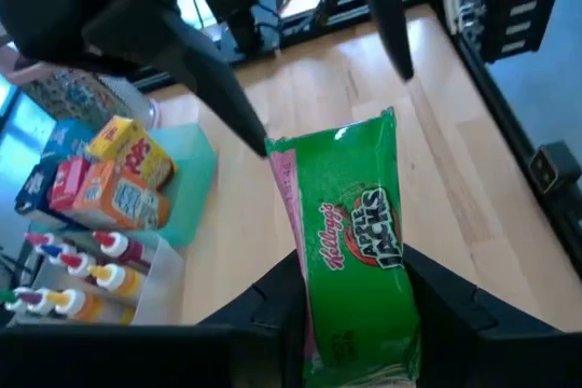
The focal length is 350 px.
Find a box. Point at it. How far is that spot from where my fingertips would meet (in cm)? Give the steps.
Where the fingertips would meet: at (351, 258), depth ≈ 11.0 cm
Box: at (123, 144), depth ≈ 50.2 cm
Forward = object depth - fingertip depth = 50.2 - 11.0 = 39.2 cm
Right of the fingertips ≈ -29.3 cm
Down from the fingertips ≈ -9.5 cm
Straight-line distance = √(forward² + right² + down²) = √(39.2² + (-29.3)² + (-9.5)²) = 49.9 cm
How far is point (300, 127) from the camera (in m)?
0.582
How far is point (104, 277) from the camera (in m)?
0.400
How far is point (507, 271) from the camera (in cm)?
38.9
